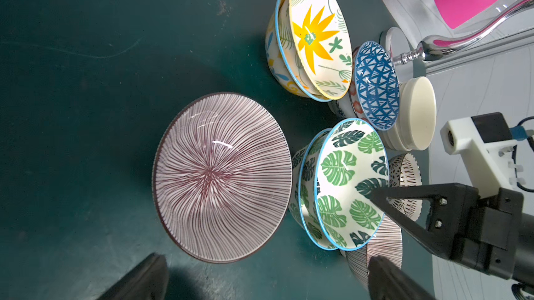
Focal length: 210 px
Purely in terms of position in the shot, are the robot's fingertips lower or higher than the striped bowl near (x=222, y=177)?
lower
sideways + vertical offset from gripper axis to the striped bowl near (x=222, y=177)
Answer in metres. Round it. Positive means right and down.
[-0.04, 0.02]
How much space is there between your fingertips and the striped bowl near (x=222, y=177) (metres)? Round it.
0.11
